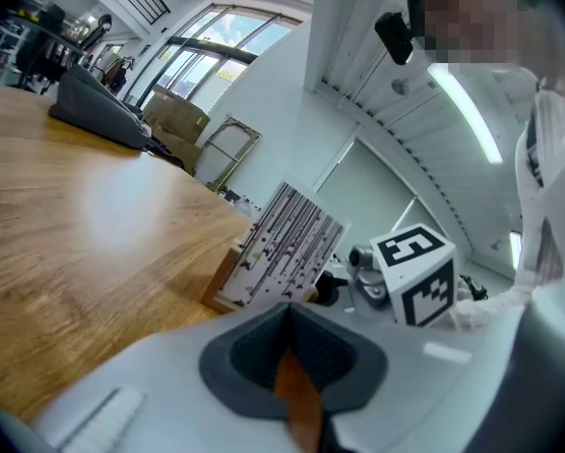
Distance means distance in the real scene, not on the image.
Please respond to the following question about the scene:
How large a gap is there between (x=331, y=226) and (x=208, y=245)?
17.8cm

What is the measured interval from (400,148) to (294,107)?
6.730 ft

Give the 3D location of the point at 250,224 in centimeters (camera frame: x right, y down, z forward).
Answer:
(-9.5, -0.6, 45.1)

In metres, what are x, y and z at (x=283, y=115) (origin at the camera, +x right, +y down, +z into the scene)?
(0.007, -1.871, 2.266)

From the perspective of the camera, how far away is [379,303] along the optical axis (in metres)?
0.11

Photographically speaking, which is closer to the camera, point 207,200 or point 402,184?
point 207,200

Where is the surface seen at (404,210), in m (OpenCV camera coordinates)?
(2.499, -0.336, 2.644)

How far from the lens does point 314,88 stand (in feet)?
6.83

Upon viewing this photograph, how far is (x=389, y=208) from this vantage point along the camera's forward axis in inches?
103.97

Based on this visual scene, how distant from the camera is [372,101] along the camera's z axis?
5.955 ft

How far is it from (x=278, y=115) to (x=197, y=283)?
287.0cm

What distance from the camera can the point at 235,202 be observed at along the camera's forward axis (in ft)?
7.74

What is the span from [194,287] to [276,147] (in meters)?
2.61

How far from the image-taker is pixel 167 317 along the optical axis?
92 mm

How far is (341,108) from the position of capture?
2155mm

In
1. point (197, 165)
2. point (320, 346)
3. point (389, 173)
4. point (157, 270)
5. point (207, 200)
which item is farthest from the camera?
point (389, 173)

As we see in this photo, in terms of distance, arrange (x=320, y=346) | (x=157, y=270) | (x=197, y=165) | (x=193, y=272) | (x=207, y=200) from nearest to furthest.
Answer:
(x=320, y=346) → (x=157, y=270) → (x=193, y=272) → (x=207, y=200) → (x=197, y=165)

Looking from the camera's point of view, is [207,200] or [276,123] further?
[276,123]

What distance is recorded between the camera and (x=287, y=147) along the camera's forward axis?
7.745ft

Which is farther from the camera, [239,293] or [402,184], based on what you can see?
[402,184]

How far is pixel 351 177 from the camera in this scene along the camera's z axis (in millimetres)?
2544

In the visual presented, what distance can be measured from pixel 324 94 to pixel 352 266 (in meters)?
3.11

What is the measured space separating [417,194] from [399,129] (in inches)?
54.44
